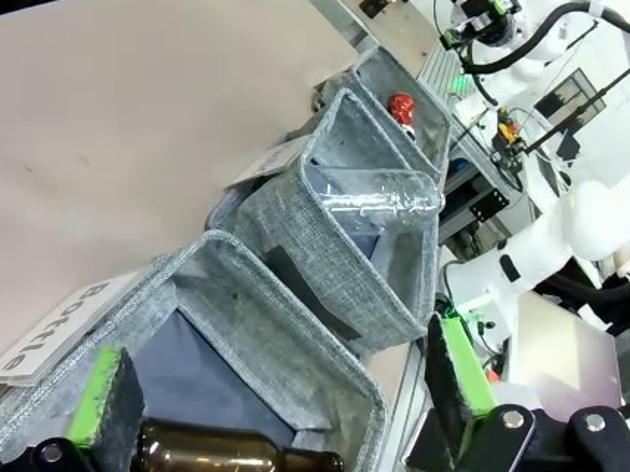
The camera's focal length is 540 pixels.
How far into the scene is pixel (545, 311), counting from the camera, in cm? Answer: 126.6cm
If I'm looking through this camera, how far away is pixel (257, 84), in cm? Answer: 74.2cm
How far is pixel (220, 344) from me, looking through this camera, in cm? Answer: 44.7cm
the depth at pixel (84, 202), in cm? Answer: 42.5cm
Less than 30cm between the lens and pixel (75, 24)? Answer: no
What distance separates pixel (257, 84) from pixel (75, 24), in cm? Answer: 28.4cm
